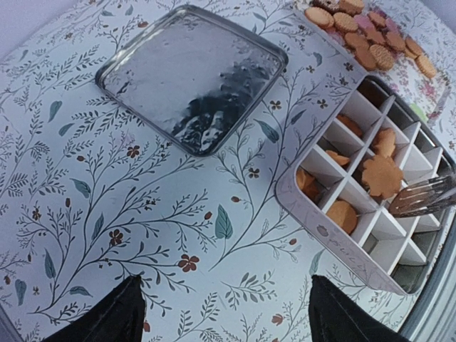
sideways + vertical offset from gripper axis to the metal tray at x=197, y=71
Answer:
36 millimeters to the left / 73 millimeters up.
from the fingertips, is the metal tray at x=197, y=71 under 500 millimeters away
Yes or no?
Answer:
Yes.
